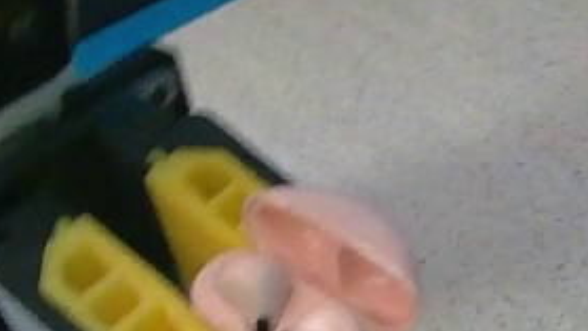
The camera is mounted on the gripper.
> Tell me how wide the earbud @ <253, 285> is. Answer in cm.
1.5 cm or so.
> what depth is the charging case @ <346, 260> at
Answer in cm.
It's about 18.5 cm away.
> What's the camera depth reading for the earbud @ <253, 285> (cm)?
It's 17.7 cm away.
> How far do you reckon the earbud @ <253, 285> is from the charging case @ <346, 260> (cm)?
Roughly 2.1 cm.
